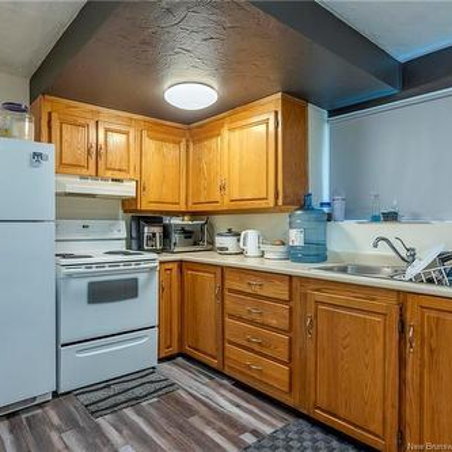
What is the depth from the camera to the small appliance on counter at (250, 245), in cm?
279.1
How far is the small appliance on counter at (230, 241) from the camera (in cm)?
297.3
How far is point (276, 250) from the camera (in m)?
2.590
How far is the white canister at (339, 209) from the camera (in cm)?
257.6
